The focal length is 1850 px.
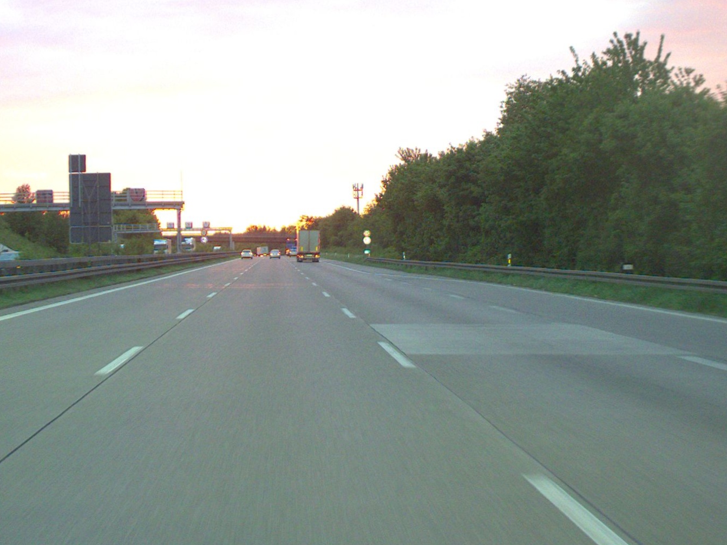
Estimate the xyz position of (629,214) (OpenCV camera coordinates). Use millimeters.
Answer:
(10452, -2278, 73314)

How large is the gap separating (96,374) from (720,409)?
7252mm

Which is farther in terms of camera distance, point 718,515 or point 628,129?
point 628,129

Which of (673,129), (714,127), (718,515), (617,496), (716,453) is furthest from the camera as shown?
(673,129)

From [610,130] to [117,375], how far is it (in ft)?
200

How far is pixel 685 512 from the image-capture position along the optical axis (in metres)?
10.6

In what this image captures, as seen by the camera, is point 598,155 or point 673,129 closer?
point 673,129

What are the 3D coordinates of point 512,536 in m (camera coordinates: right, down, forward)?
(0.77, 1.36, 9.70)

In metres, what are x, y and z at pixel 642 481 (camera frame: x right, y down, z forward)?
(1.80, 1.34, 12.03)

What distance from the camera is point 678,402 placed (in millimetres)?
17926

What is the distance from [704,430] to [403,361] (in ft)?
28.9

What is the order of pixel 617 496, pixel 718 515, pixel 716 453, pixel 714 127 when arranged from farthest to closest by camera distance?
pixel 714 127, pixel 716 453, pixel 617 496, pixel 718 515

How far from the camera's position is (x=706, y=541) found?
376 inches

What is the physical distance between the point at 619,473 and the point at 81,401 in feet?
21.7

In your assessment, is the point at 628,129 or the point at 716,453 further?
the point at 628,129

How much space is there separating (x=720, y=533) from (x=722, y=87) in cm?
6507

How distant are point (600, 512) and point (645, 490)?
1096 millimetres

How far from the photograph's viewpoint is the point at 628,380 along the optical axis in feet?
67.7

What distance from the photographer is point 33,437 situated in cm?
1438

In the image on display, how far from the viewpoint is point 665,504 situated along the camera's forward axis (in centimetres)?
1096

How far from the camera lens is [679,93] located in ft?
235

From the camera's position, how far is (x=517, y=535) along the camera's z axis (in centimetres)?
966

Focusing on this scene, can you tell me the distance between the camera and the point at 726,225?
64.2 metres
